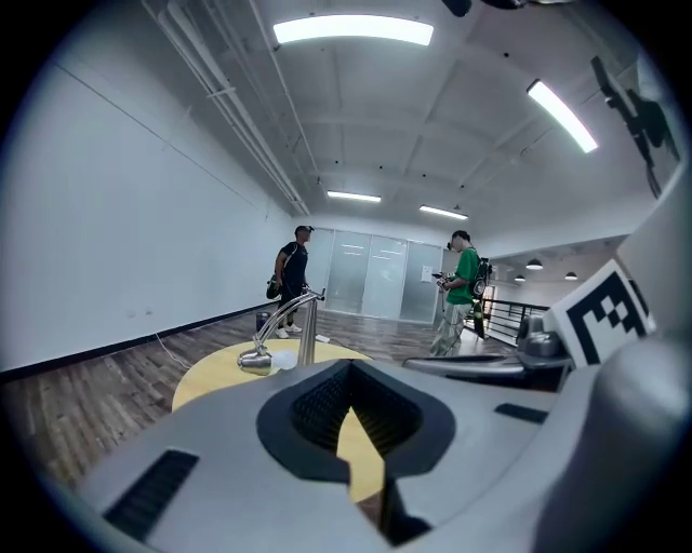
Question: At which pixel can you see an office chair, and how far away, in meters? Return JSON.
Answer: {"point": null, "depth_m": null}

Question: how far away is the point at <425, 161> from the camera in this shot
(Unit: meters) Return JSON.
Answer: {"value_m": 3.16}

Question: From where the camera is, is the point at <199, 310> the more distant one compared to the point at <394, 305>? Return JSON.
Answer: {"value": false}

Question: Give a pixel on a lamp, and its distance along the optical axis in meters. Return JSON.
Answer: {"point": [305, 331], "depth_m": 0.35}

